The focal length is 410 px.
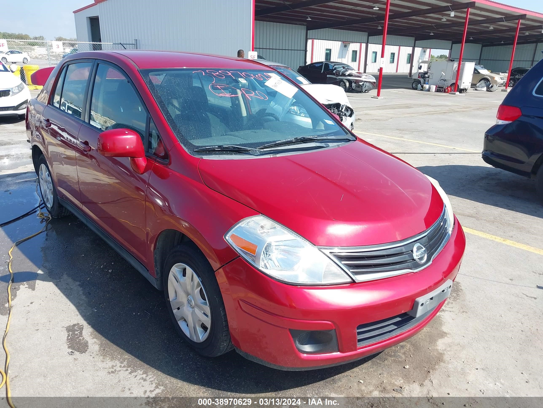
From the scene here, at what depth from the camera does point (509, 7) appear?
2625cm

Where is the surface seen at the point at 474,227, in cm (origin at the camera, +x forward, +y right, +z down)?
(452, 224, 25)

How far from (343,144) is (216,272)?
1.49 meters

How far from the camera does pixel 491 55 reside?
51.4 metres

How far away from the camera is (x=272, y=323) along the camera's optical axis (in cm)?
192

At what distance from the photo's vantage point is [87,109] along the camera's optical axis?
337 centimetres

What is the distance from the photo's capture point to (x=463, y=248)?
2.56m

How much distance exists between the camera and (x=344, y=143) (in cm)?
308

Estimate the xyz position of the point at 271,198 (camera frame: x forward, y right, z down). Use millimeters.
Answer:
(2133, -2, -27)

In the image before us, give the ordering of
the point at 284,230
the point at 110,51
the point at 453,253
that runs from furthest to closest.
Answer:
the point at 110,51 → the point at 453,253 → the point at 284,230

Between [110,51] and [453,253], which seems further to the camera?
[110,51]

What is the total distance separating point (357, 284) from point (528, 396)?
124 cm

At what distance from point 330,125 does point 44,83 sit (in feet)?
12.2

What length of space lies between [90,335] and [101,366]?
351 mm

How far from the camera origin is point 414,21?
108 feet

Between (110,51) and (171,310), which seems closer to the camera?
(171,310)

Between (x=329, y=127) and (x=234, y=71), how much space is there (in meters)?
0.88

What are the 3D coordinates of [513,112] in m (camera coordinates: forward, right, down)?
(5.15, 3.05, -1.15)

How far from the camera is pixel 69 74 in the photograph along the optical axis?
3859 mm

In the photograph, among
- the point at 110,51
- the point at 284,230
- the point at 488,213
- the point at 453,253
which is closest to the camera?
the point at 284,230

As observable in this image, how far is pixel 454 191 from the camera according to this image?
571 cm

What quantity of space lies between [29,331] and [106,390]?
33.9 inches

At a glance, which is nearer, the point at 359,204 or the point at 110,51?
the point at 359,204
